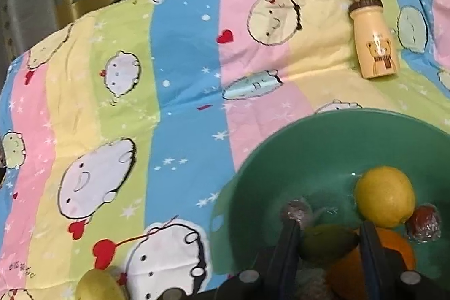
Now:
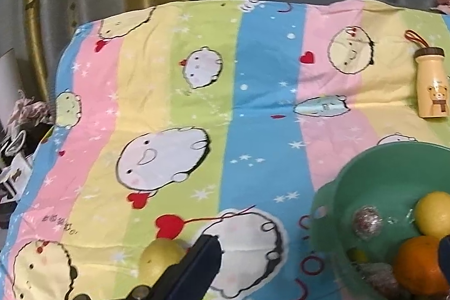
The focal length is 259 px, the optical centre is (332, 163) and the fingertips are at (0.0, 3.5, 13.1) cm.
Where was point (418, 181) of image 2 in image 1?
[355, 157]
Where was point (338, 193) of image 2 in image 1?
[246, 187]
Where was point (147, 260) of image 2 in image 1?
[78, 297]
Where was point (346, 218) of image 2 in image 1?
[272, 216]
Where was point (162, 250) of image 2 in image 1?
[88, 285]
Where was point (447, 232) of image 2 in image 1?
[396, 217]
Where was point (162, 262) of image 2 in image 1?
[90, 297]
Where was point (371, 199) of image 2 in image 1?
[301, 187]
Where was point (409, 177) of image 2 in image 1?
[343, 153]
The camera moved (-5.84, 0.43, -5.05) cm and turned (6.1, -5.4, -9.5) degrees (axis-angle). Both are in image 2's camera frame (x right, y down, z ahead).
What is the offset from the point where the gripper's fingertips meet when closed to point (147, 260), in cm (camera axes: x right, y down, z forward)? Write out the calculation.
In image 1: (78, 297)
Lens distortion: too large to triangulate
Depth ≈ 17.2 cm
Right of the camera ≈ -16.2 cm
Down from the camera ≈ 8.5 cm
Offset = (right, down, depth) − fingertips = (-16.2, 8.5, 17.2) − (0.0, 3.5, 13.1) = (-16.2, 5.0, 4.1) cm
If I closed now, would that point be between the fingertips? no
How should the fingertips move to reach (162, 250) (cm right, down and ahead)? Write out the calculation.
In image 1: (88, 285)
Lens distortion: too large to triangulate
Depth ≈ 18.4 cm
Right of the camera ≈ -15.1 cm
Down from the camera ≈ 7.7 cm
Offset = (right, down, depth) − fingertips = (-15.1, 7.7, 18.4) − (0.0, 3.5, 13.1) = (-15.1, 4.2, 5.3) cm
If I closed now, would that point be between the fingertips? no
